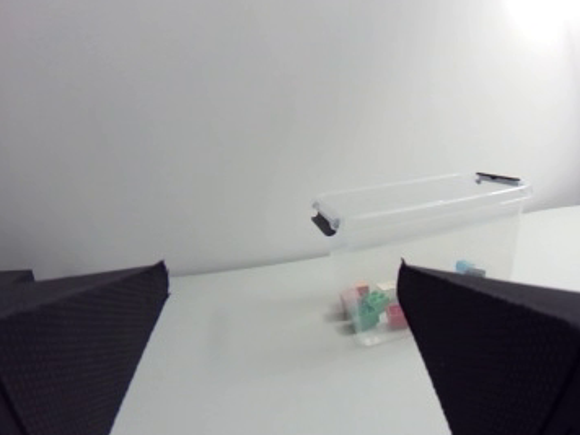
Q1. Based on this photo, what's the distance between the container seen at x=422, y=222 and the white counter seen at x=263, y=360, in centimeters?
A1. ~26.0 cm

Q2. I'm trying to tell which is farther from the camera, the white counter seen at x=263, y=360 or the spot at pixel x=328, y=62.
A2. the spot at pixel x=328, y=62

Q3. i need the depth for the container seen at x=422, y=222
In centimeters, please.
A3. 39.8 cm or so.

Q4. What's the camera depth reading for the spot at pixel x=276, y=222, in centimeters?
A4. Its depth is about 81.5 cm.

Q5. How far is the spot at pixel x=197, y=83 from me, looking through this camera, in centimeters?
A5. I'd say 72.9 cm.

